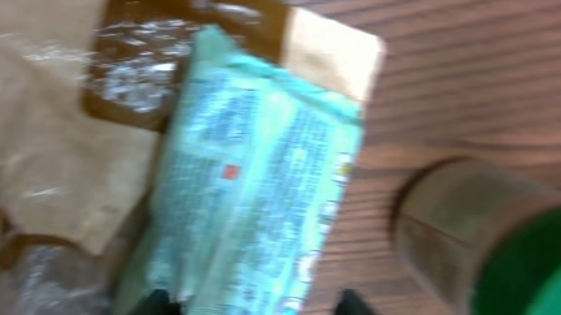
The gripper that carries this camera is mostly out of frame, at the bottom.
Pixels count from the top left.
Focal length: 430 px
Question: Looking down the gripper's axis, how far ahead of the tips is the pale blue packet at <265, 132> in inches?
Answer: Close to 2.6 inches.

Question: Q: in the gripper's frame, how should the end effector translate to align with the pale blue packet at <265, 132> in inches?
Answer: About 0.3 inches right and 0.7 inches up.

